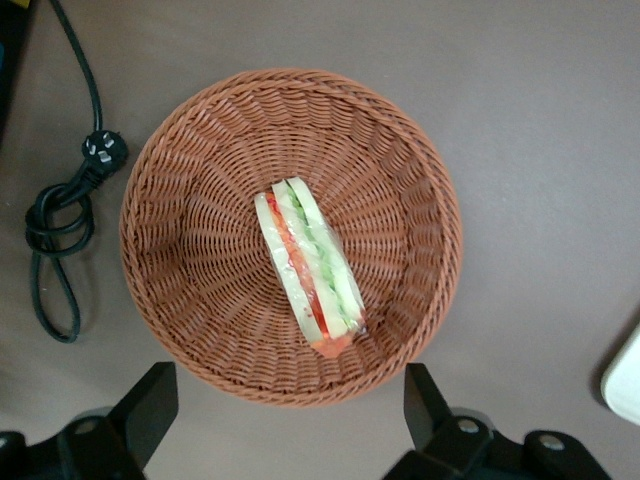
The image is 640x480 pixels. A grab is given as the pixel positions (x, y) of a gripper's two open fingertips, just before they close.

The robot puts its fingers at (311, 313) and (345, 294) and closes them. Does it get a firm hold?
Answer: No

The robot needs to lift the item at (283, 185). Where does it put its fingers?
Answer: [[292, 319], [356, 276]]

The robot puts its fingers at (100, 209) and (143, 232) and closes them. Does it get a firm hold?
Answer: No

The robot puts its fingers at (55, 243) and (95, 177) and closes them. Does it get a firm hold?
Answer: No

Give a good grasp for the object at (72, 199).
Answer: [[46, 178], [103, 242]]

